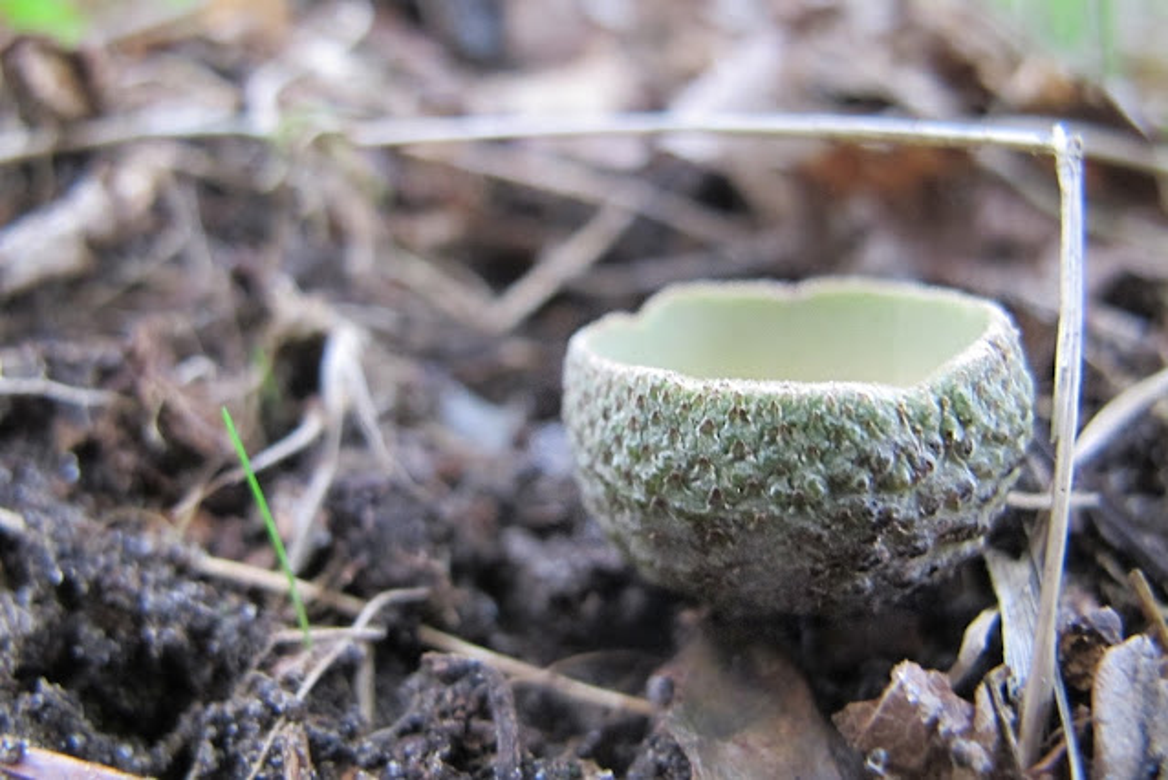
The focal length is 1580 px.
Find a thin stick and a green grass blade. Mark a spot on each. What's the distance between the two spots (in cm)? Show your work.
Thin stick: pixel (1062, 444), depth ≈ 6.5 cm
Green grass blade: pixel (270, 528), depth ≈ 7.0 cm
Difference across the image ≈ 3.4 cm
Depth difference = 7.0 − 6.5 = 0.5 cm
Straight-line distance = √(difference across the image² + depth difference²) = √(3.4² + 0.5²) = 3.4 cm
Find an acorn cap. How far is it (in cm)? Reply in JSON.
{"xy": [799, 436], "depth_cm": 6.4}
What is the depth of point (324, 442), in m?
0.087
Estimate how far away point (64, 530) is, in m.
0.074
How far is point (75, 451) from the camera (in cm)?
8.1
